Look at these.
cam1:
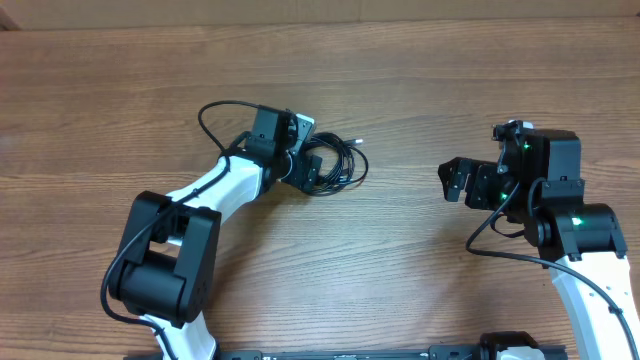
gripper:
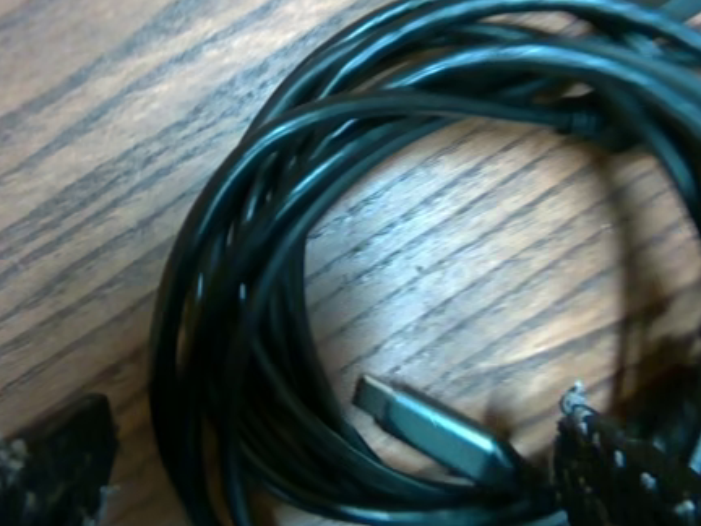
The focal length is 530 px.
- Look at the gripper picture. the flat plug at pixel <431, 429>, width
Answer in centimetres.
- The true width of the flat plug at pixel <431, 429> is 1.1 cm.
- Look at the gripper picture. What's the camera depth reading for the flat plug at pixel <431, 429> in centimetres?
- Along the camera's viewing axis, the flat plug at pixel <431, 429> is 11.0 cm out.
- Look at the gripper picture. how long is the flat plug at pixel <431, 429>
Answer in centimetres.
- At full length, the flat plug at pixel <431, 429> measures close to 3.9 cm.
